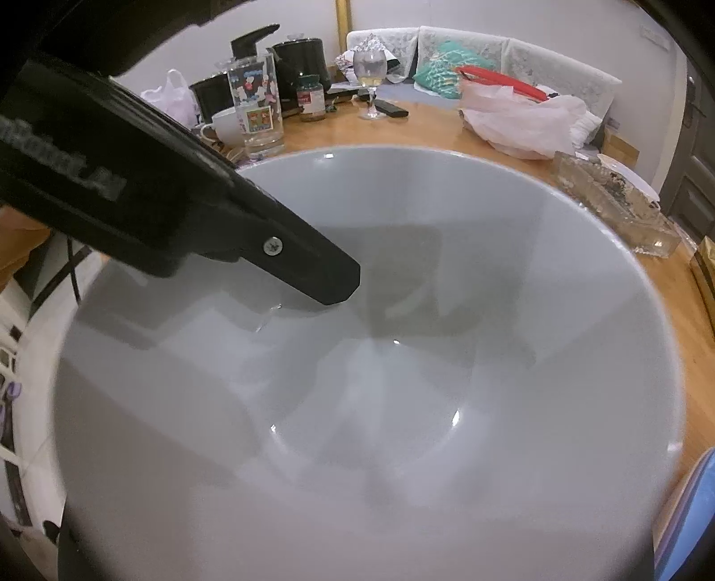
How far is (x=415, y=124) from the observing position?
386 millimetres

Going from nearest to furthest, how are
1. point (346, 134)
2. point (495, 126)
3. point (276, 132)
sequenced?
point (495, 126) → point (276, 132) → point (346, 134)

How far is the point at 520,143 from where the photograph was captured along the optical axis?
0.837 ft

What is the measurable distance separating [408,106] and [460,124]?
6.36 inches

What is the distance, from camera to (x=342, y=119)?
1.379 feet

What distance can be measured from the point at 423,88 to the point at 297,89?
1.31 meters

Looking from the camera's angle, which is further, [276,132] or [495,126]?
[276,132]

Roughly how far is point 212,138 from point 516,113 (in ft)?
1.46

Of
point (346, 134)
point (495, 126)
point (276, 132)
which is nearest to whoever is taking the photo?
point (495, 126)

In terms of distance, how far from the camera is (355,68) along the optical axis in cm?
34.2

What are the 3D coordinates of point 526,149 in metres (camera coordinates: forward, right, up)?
(0.259, 0.215, 0.196)

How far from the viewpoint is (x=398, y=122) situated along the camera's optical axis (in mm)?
395

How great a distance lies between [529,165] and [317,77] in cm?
38.6

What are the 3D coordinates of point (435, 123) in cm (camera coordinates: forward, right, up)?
(39.6, 14.0, 31.9)

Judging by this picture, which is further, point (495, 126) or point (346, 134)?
point (346, 134)

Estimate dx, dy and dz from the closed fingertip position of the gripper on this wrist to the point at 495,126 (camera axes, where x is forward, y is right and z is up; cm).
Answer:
(13.8, 17.8, 26.5)

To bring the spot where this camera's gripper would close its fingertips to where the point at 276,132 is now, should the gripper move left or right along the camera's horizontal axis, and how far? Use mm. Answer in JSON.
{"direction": "left", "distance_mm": 108}

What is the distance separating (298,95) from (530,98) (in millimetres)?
384

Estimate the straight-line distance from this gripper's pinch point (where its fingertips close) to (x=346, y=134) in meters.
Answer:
0.36

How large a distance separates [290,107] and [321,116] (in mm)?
97

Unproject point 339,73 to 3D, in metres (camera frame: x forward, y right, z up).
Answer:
(1.477, -0.119, 1.667)

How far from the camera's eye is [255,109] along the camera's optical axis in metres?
0.26

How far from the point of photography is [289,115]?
476 mm

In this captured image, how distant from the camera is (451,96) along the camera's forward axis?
1101 millimetres

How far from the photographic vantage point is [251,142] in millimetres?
295
